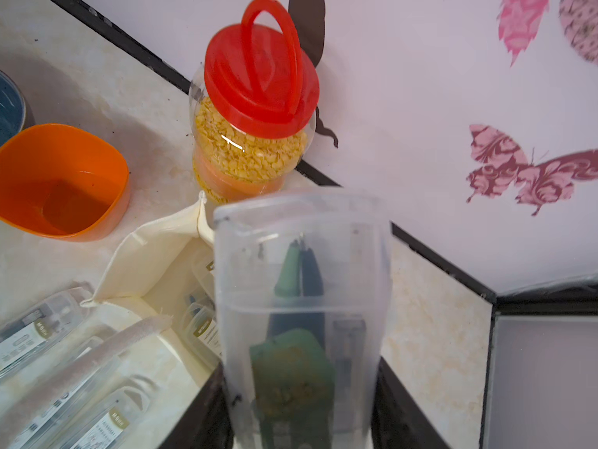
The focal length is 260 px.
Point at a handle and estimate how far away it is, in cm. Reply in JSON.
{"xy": [293, 49], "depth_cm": 20.5}
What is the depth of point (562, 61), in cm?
25.7
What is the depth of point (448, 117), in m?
0.35
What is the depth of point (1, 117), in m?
0.31
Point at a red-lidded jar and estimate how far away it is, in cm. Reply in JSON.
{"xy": [254, 86], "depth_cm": 22.8}
